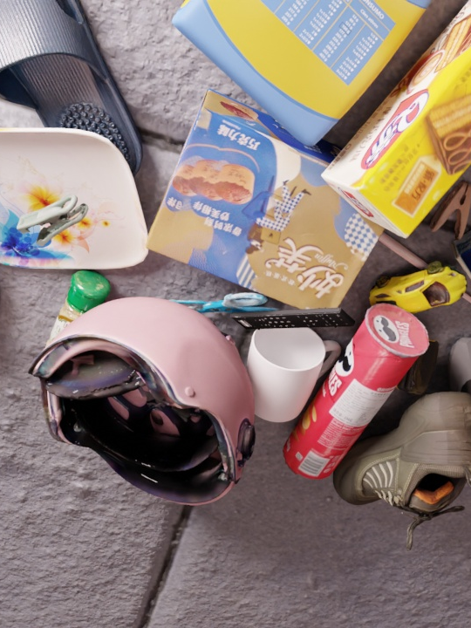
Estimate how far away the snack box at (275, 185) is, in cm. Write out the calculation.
Opposite edges: (177, 161), (376, 243)
Real size across the line of sight ~ 21.1 cm
Size in the image = sqrt((376 - 177)**2 + (243 - 161)**2) = 215 px
Focal length ~ 800 px
Depth = focal length * real size / size in the image = 800 * 21.1 / 215 = 78.5 cm
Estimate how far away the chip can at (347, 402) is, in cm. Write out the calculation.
Opposite edges: (412, 313), (292, 470)
Real size across the line of sight ~ 21.9 cm
Size in the image = sqrt((412 - 292)**2 + (470 - 313)**2) = 198 px
Depth = focal length * real size / size in the image = 800 * 21.9 / 198 = 88.5 cm
